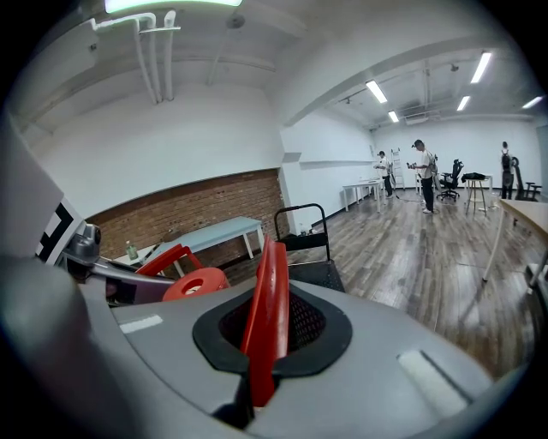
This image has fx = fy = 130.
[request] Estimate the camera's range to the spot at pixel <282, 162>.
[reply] The depth is 213.1 cm.
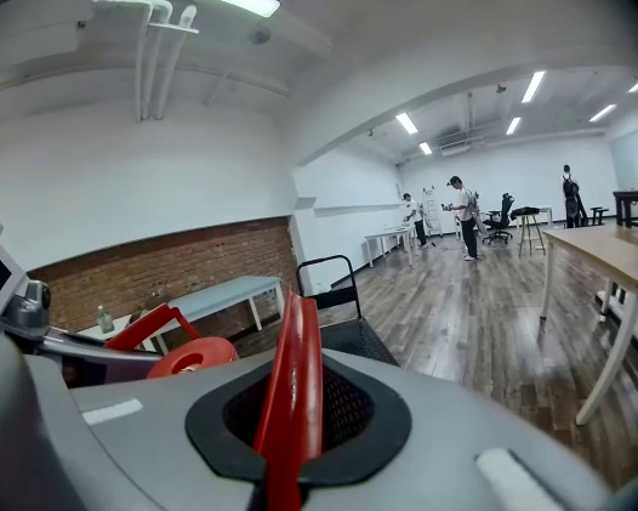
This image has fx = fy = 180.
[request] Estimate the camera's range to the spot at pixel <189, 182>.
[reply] The depth is 158.1 cm.
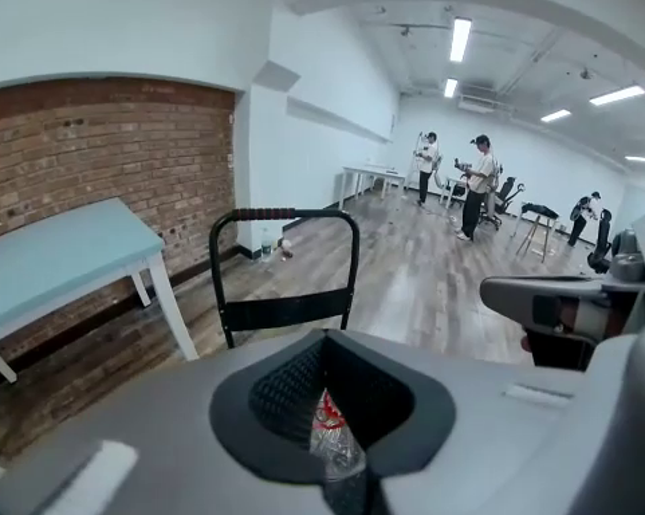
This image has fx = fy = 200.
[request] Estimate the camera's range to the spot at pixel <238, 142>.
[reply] The depth is 132.9 cm.
